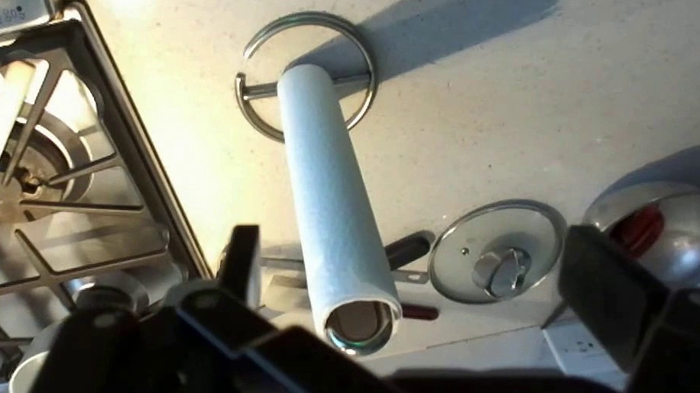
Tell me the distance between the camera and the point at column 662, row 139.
About 25.8 inches.
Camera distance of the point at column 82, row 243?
About 25.5 inches.
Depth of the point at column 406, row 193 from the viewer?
About 25.5 inches.
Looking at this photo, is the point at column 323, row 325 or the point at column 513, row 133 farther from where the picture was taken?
The point at column 513, row 133.
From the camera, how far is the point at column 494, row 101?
About 23.1 inches.
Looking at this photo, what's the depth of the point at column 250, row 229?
About 5.7 inches.
